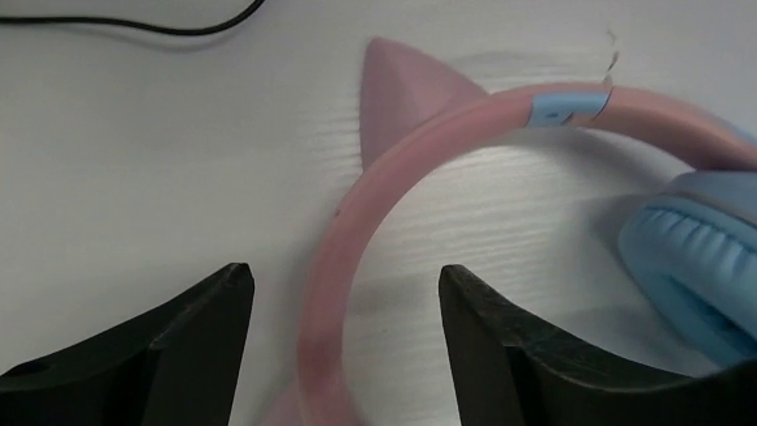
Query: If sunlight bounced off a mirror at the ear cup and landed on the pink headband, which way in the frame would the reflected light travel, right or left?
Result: left
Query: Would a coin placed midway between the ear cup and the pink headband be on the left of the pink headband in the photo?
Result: no
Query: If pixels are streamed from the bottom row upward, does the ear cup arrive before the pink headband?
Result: yes
